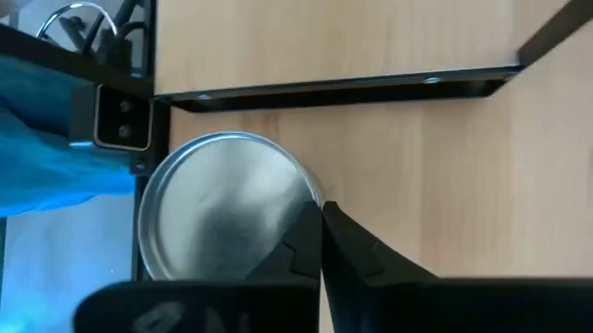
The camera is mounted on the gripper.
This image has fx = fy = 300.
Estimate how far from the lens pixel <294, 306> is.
In this image, the depth of pixel <294, 306> is roughly 3 centimetres.

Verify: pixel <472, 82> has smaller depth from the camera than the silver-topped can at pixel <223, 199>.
no

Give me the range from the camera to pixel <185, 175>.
Pixel <185, 175> sits 13 centimetres from the camera.

